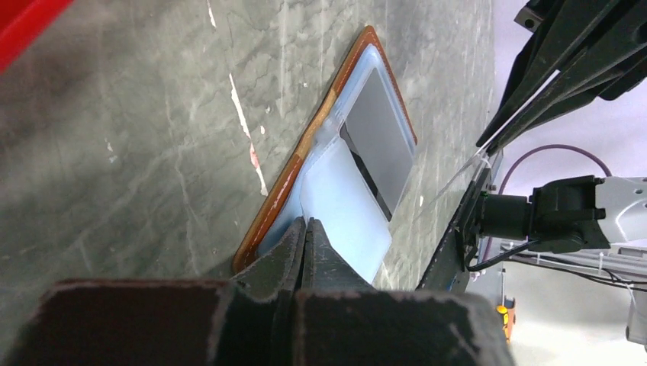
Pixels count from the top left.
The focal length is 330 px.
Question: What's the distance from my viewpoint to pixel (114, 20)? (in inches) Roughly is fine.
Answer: 4

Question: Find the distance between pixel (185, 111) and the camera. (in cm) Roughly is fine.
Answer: 11

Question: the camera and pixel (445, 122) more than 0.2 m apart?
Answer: yes

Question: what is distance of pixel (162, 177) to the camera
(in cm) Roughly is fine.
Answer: 10

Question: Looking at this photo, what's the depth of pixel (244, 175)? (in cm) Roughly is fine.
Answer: 13

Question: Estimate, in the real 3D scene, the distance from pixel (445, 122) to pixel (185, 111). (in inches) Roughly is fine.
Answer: 12

